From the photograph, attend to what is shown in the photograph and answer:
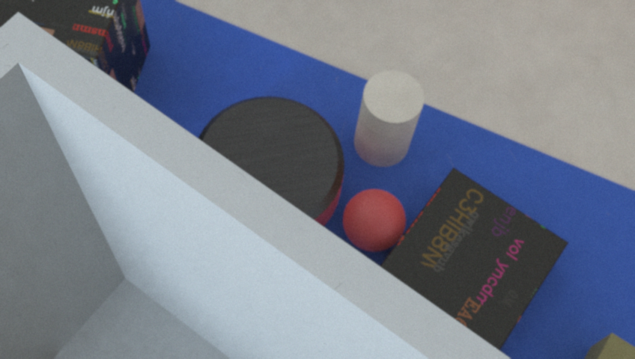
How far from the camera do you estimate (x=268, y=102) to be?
472 mm

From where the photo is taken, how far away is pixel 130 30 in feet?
1.560

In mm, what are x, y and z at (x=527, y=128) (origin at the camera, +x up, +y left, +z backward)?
(89, -365, -1434)

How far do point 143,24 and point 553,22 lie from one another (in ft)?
3.890

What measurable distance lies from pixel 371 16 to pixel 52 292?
1.207 metres

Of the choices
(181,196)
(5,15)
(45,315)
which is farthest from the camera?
(5,15)

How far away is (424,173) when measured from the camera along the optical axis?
49.7 centimetres

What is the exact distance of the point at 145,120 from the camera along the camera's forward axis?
0.833ft

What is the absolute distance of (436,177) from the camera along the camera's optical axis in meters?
0.497

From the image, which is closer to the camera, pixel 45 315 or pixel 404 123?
pixel 45 315

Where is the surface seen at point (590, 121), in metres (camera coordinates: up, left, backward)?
(0.102, -0.479, -1.446)

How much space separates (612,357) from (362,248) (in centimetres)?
14.2

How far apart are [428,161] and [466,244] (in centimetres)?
7.2

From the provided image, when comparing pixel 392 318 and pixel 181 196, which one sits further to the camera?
pixel 181 196

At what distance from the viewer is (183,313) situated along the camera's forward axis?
1.394 feet

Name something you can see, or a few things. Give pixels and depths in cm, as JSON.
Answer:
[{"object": "cylinder", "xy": [388, 117], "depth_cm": 44.9}]

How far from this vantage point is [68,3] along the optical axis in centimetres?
44.2

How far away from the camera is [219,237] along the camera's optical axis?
0.882 ft
